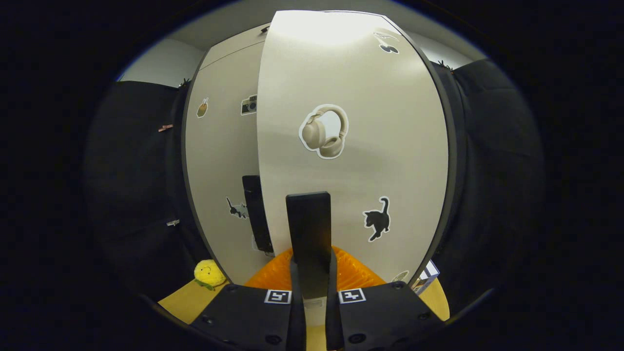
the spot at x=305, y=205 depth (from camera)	9.4 centimeters
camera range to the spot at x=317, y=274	10.2 centimeters
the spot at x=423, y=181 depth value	13.1 centimeters
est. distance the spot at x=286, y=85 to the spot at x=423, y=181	16.3 centimeters
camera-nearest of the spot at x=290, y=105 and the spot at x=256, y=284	the spot at x=256, y=284
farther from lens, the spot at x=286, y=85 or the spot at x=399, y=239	the spot at x=399, y=239
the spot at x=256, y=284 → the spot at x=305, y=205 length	6.5 centimeters
